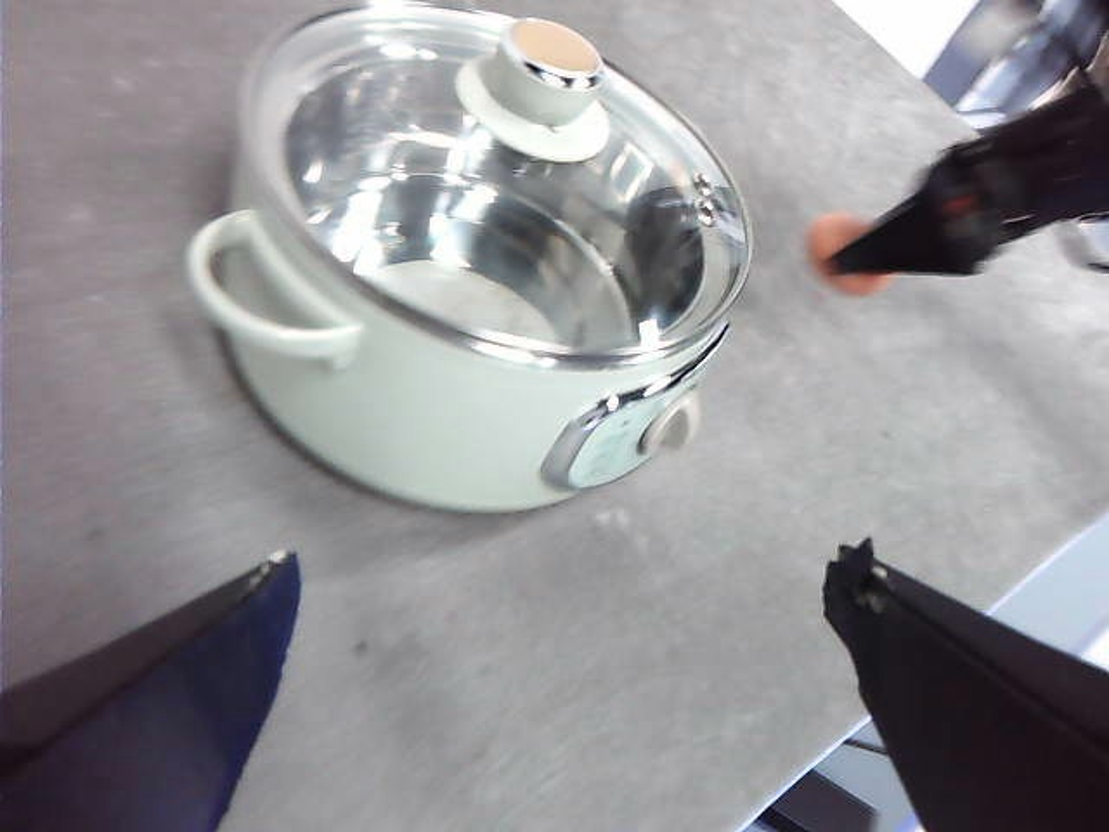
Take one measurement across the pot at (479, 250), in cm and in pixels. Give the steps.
Real size ≈ 22.0 cm
Opposite edges: (235, 180), (720, 341)
Size in the image = sqrt((720 - 235)^2 + (341 - 180)^2) = 511 px
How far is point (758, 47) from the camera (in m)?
0.894
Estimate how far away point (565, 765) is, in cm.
35.2
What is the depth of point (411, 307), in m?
0.292
